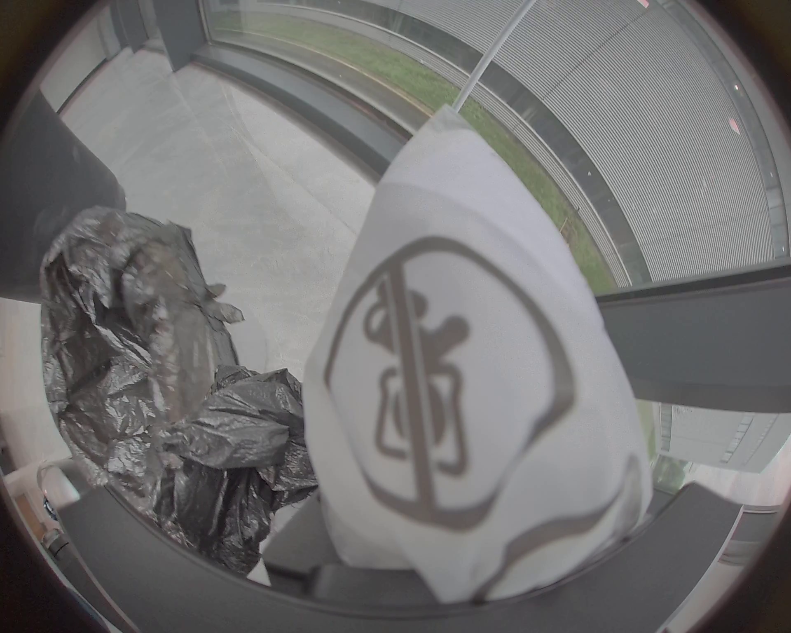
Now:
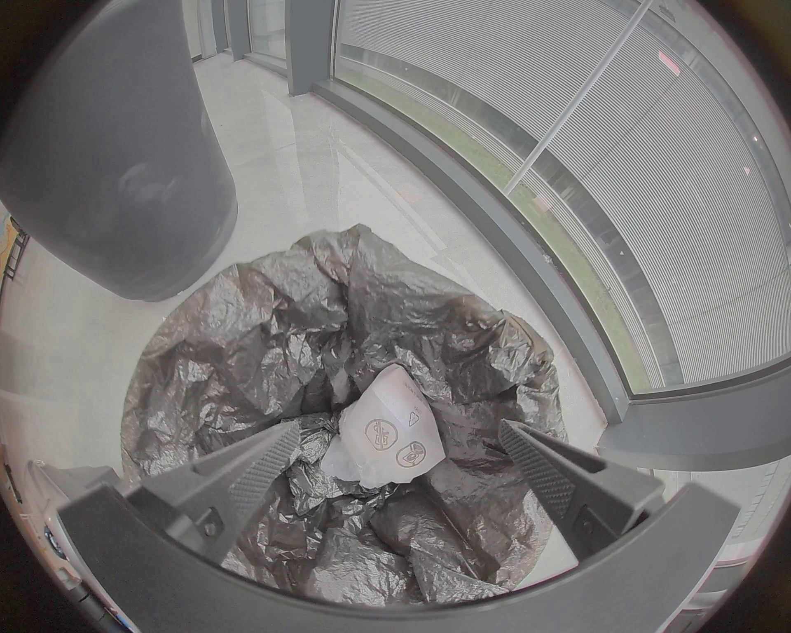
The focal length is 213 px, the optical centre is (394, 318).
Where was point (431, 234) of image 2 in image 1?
[275, 163]
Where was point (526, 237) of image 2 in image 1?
[384, 137]
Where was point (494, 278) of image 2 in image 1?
[346, 188]
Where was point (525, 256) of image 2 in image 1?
[378, 157]
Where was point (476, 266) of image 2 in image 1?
[324, 181]
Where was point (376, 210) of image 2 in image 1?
[226, 158]
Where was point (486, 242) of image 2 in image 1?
[341, 153]
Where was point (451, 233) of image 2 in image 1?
[298, 155]
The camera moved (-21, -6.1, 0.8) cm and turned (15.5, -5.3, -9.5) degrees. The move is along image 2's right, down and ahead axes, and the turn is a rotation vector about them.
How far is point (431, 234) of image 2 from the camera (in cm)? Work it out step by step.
Match in image 1: (275, 163)
Lens distortion: too large to triangulate
Depth ~ 37.9 cm
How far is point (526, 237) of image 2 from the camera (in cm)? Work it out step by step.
Match in image 1: (384, 137)
Lens distortion: too large to triangulate
Depth ~ 37.8 cm
